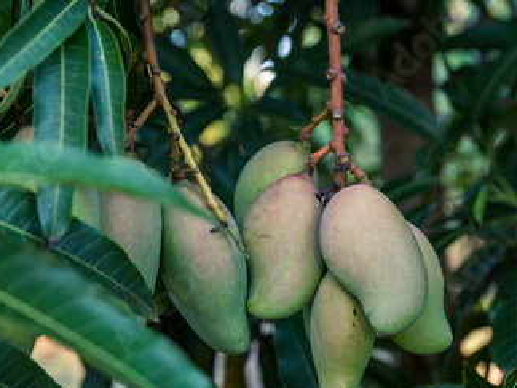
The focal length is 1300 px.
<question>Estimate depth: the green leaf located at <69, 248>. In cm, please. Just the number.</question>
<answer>73.9</answer>
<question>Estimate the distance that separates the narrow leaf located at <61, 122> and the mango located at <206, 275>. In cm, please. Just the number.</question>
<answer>13.7</answer>
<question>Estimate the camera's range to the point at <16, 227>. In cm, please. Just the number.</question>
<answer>72.0</answer>
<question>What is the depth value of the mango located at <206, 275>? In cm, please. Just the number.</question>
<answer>81.4</answer>
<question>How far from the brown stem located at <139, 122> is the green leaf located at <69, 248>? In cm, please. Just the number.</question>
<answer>13.3</answer>
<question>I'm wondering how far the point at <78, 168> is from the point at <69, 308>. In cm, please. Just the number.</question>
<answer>7.2</answer>
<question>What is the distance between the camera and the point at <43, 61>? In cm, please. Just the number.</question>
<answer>77.8</answer>
